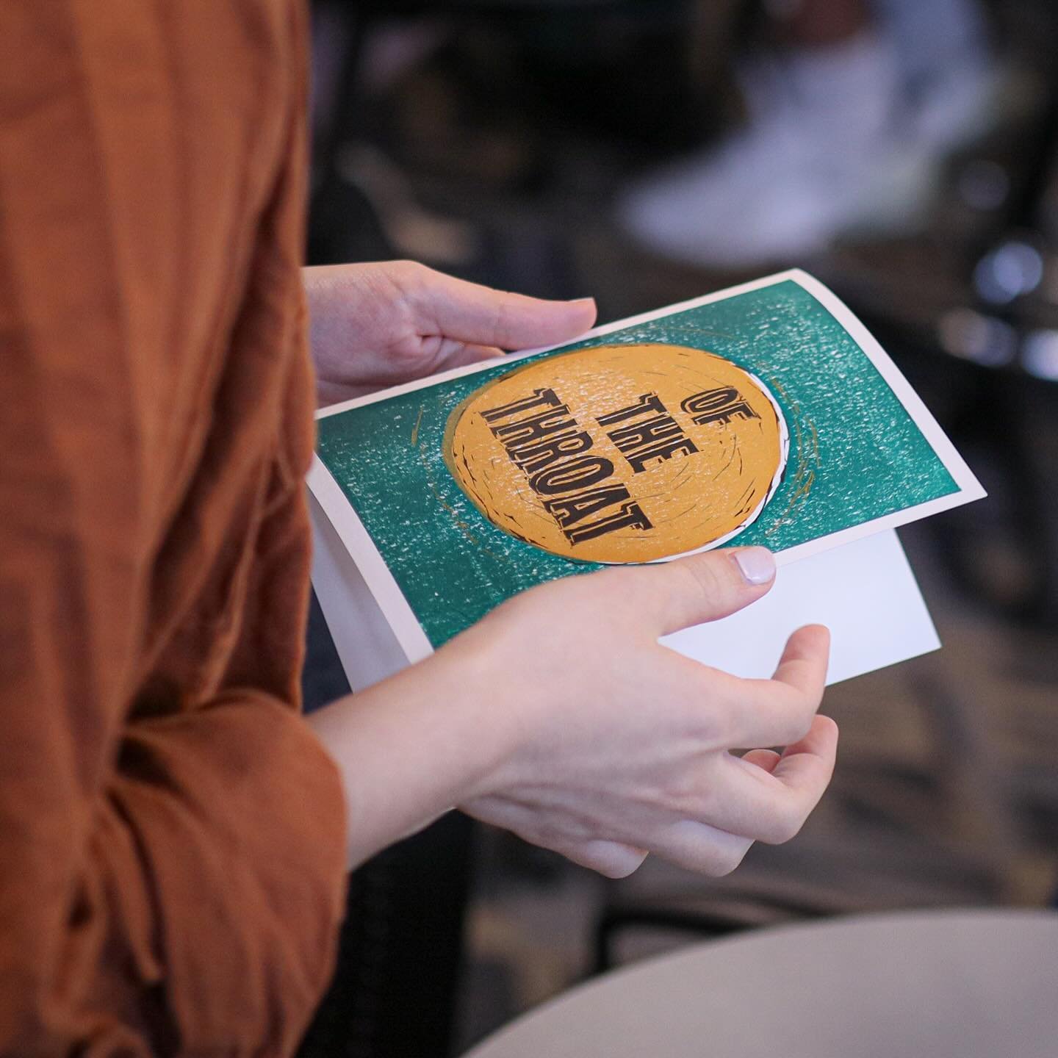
Along its longest axis, how long is the booklet @ x=641, y=481? Answer: About 213 mm.
